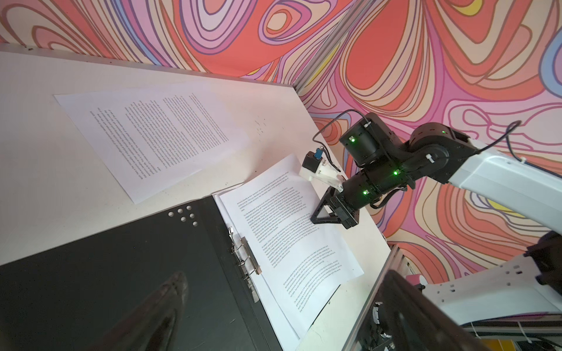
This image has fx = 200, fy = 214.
Lining my fingers up with the sheet at (161, 132) takes a sideways move of ten inches left.
